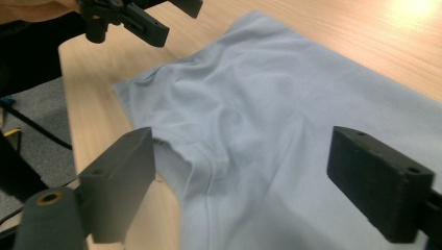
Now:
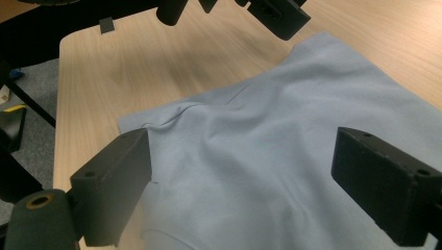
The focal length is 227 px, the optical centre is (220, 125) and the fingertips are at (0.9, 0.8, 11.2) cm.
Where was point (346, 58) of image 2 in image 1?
[269, 25]
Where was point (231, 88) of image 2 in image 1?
[191, 54]
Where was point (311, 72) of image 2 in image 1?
[245, 36]
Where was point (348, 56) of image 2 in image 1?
[270, 23]
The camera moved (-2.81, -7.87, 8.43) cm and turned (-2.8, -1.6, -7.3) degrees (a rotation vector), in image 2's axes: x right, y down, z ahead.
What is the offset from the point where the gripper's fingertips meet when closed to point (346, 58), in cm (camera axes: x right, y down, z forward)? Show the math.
Same point in image 1: (269, 25)
Lens distortion: small
With the camera's turn undone = (269, 25) rotated by (2.8, 1.6, 7.3) degrees = (290, 18)
Disparity in x = 290 - 346 = -56 px
Pixels from centre = 290 - 220 = 70 px
Depth = (focal length · move right - pixels from centre · move ahead) / disparity = (227 · (-2.81) - 70 · 8.43) / (-56) = (-637.87 - 590.1) / (-56) = -1227.97 / (-56) = 21.9 cm
Right of the camera ≈ 12.3 cm
Down from the camera ≈ -6.5 cm
Offset = (right, down, depth) - fingertips = (12.3, -6.5, 21.9) - (0.9, 0.8, 11.2) = (11.4, -7.3, 10.7) cm
If I closed now, would that point be between the fingertips? no
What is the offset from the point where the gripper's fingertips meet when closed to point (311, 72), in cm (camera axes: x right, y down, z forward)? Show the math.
Same point in image 1: (245, 36)
Lens distortion: small
With the camera's turn undone = (245, 36) rotated by (2.8, 1.6, 7.3) degrees = (264, 27)
Disparity in x = 264 - 311 = -47 px
Pixels from centre = 264 - 220 = 44 px
Depth = (focal length · move right - pixels from centre · move ahead) / disparity = (227 · (-2.81) - 44 · 8.43) / (-47) = (-637.87 - 370.92) / (-47) = -1008.79 / (-47) = 21.5 cm
Right of the camera = (x - centre x) · depth / focal length = (311 - 220) · 21.5 / 227 = 8.6 cm
Down from the camera = (y - centre y) · depth / focal length = (72 - 125) · 21.5 / 227 = -5.0 cm
Offset = (right, down, depth) - fingertips = (8.6, -5.0, 21.5) - (0.9, 0.8, 11.2) = (7.7, -5.8, 10.3) cm
If I closed now, would that point be between the fingertips? no
